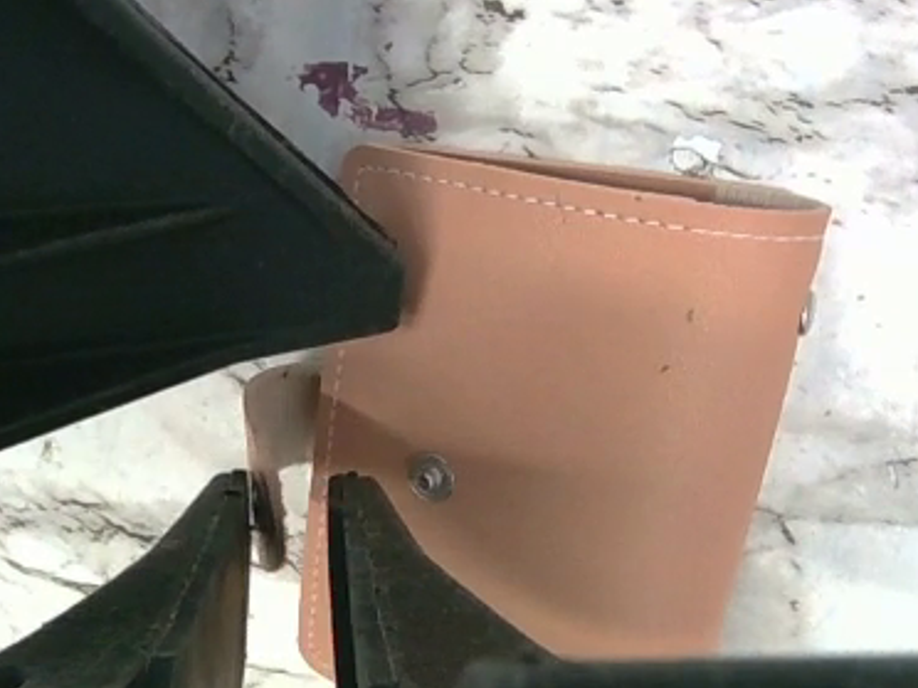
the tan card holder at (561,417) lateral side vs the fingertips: Right.
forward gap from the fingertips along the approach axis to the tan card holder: 10 millimeters.
